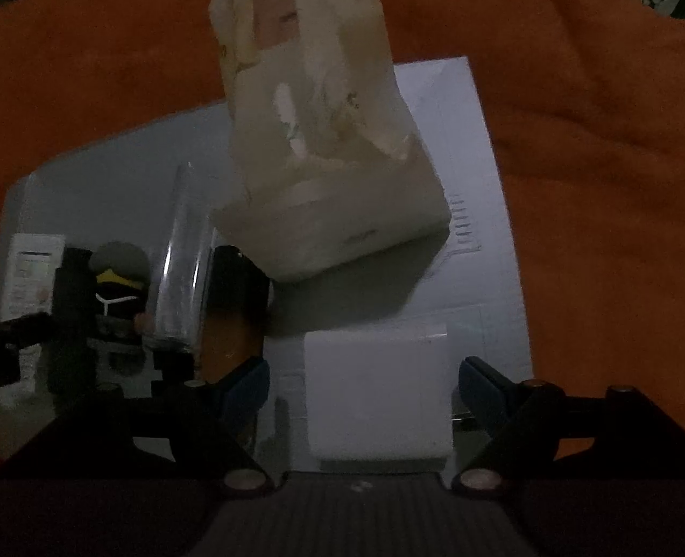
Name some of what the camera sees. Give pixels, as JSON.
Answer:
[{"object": "sheet", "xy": [473, 284]}, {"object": "clear tube", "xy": [185, 273]}, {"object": "tall pale wrapped package", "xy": [323, 149]}, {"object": "yellow band", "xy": [115, 284]}, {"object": "flat white box", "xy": [376, 392]}]

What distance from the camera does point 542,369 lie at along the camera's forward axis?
8.12 inches

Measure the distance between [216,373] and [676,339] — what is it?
0.284 meters

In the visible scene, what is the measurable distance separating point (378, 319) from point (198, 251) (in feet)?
0.323

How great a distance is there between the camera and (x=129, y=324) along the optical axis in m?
0.199

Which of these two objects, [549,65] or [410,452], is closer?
[410,452]

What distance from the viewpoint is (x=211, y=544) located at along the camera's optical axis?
4.1 cm

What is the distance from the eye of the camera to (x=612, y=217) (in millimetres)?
227

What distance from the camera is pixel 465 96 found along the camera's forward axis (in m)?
0.199

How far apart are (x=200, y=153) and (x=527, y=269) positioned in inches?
8.16

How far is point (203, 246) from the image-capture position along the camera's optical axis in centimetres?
20.0

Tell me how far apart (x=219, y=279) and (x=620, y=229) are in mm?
253

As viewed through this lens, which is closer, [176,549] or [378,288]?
[176,549]

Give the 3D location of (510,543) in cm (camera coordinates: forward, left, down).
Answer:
(4.0, -2.1, 3.4)

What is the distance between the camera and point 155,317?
0.187 m

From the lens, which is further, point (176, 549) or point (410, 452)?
point (410, 452)

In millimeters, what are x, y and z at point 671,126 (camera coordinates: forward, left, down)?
(227, -268, -126)

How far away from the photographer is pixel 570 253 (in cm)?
22.7
